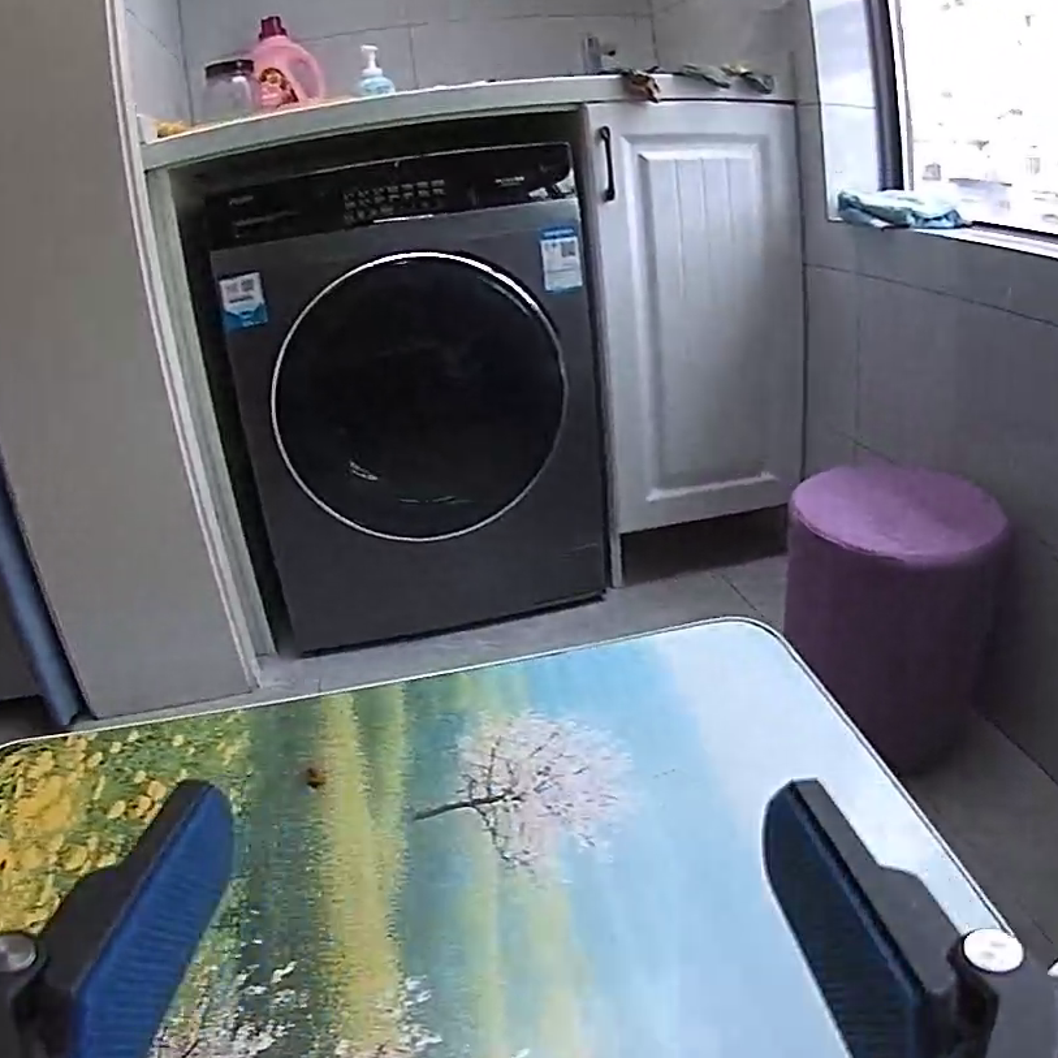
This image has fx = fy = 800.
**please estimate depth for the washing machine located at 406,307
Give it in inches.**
Roughly 46.8 inches.

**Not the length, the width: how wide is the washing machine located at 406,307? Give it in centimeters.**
Best guess: 58.8 centimeters.

